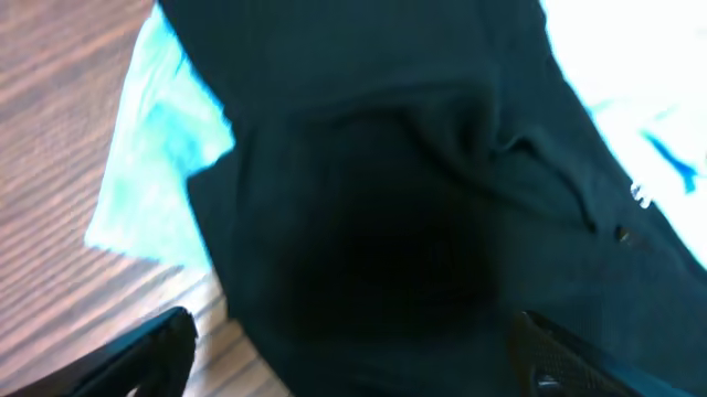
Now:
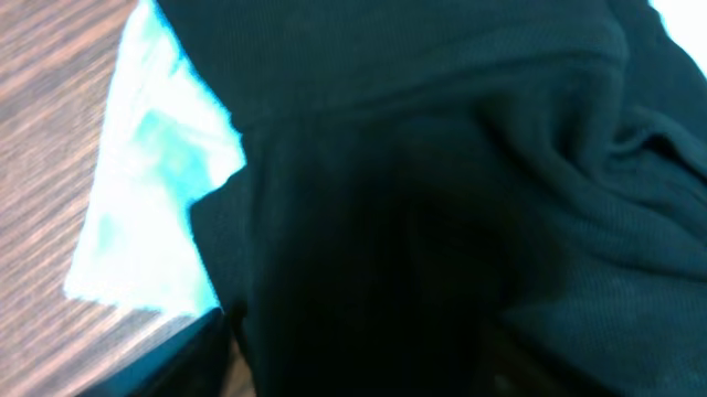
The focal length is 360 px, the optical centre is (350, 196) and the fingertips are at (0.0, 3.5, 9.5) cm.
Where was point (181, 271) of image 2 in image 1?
[178, 228]
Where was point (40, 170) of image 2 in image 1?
[62, 146]
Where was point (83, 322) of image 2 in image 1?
[96, 268]
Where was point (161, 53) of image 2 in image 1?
[167, 57]
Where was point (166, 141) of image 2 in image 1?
[169, 126]
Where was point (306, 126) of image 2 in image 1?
[281, 121]
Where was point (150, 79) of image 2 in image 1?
[157, 77]
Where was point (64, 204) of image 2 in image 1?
[82, 174]
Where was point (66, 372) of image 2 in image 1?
[80, 308]
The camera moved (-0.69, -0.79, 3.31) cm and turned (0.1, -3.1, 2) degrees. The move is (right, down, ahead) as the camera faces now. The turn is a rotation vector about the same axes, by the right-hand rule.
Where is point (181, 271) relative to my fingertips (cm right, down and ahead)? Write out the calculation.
Same point in image 1: (178, 228)
Lens distortion: small
Without the rotation = (178, 228) rotated by (-0.1, 3.1, -2) degrees = (203, 233)
Parallax in y = 233 − 271 = -38 px
Pixels from centre = 233 − 196 = 37 px
Depth = (focal length × move down − pixels from centre × move ahead) ÷ parallax = (360 × (-0.79) − 37 × 3.31) ÷ (-38) = (-284.4 − 122.47) ÷ (-38) = -406.87 ÷ (-38) = 10.7 cm
Right of the camera = (x − centre x) × depth ÷ focal length = (181 − 350) × 10.7 ÷ 360 = -5.0 cm
Down from the camera = (y − centre y) × depth ÷ focal length = (271 − 196) × 10.7 ÷ 360 = 2.2 cm
Offset = (right, down, depth) − fingertips = (-5.0, 2.2, 10.7) − (0.0, 3.5, 9.5) = (-5.0, -1.3, 1.2) cm
If I closed now, would that point be between the fingertips? no
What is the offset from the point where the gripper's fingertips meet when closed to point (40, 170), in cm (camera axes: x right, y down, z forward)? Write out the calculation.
Same point in image 1: (62, 146)
Lens distortion: small
Without the rotation = (62, 146) rotated by (-0.1, 3.1, -2) degrees = (91, 158)
Parallax in x = 91 − 40 = 51 px
Pixels from centre = 91 − 350 = -259 px
Depth = (focal length × move right − pixels from centre × move ahead) ÷ parallax = (360 × (-0.69) − (-259) × 3.31) ÷ 51 = (-248.4 − (-857.29)) ÷ 51 = 608.89 ÷ 51 = 11.9 cm
Right of the camera ≈ -10.4 cm
Down from the camera ≈ -0.9 cm
Offset = (right, down, depth) − fingertips = (-10.4, -0.9, 11.9) − (0.0, 3.5, 9.5) = (-10.4, -4.4, 2.4) cm
If I closed now, would that point be between the fingertips? no
